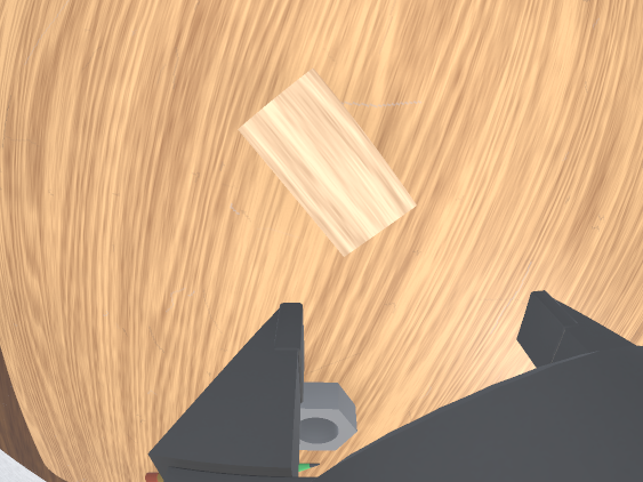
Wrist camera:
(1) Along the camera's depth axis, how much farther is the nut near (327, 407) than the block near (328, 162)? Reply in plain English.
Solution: The distance from the camera to the nut near (327, 407) exceeds that to the block near (328, 162) by 4.9 cm.
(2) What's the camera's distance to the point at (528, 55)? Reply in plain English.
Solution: Seen from the camera, the point at (528, 55) lies at a depth of 10.2 cm.
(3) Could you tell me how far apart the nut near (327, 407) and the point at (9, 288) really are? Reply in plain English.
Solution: The distance separating the nut near (327, 407) and the point at (9, 288) is roughly 18.0 cm.
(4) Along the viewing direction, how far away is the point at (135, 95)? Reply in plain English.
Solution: The camera sees the point at (135, 95) at a depth of 10.9 cm.
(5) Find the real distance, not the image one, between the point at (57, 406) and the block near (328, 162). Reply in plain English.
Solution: The distance of the point at (57, 406) from the block near (328, 162) is about 23.9 cm.
